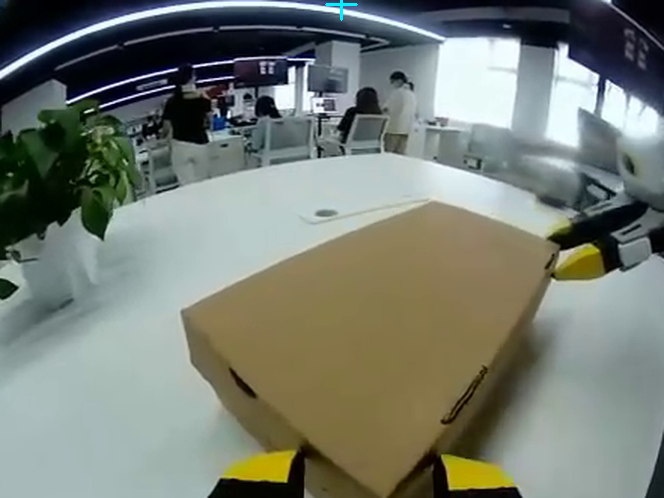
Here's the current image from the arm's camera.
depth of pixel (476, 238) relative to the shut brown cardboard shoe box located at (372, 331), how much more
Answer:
0.10 meters.
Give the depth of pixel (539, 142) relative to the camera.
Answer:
3.58 meters.
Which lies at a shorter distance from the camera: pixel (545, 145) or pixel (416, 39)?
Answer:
Pixel (545, 145).
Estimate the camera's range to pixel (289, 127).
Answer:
2.59 meters.
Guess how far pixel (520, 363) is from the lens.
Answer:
0.24 meters.
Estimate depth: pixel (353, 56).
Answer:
5.30 meters.
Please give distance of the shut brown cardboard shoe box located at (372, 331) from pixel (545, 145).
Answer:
4.70 meters.
